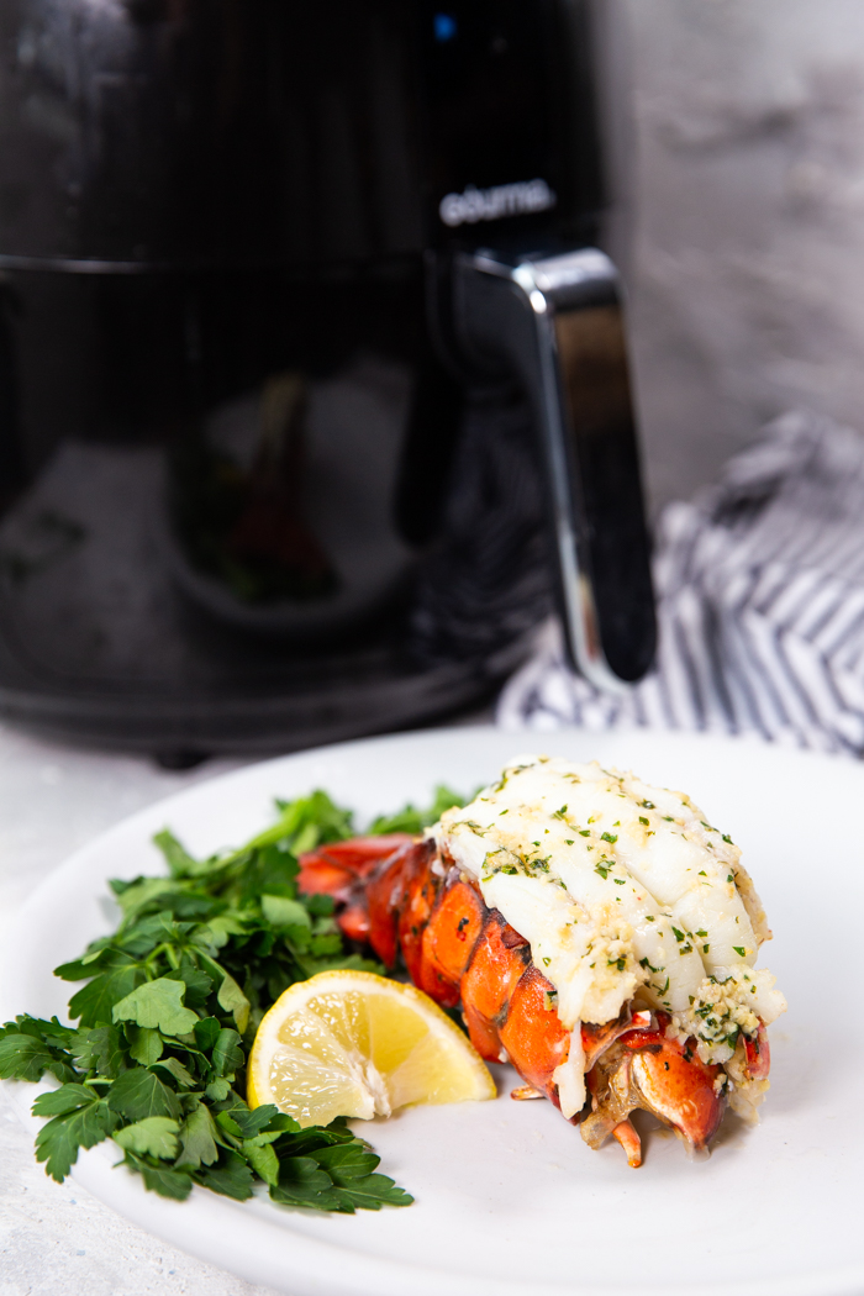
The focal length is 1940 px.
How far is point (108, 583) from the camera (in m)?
0.61
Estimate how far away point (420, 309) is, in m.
0.61
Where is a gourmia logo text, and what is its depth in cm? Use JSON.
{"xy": [495, 203], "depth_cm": 60.9}
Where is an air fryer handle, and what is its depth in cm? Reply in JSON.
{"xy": [574, 438], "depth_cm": 58.2}
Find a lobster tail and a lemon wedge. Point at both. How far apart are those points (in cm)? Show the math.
Lobster tail: pixel (512, 990), depth ≈ 48.0 cm
Lemon wedge: pixel (361, 1052), depth ≈ 48.4 cm
Difference across the image ≈ 4.1 cm
Depth difference = 48.4 - 48.0 = 0.4 cm
Total distance = √(difference across the image² + depth difference²) = √(4.1² + 0.4²) = 4.1 cm
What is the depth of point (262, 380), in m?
0.59
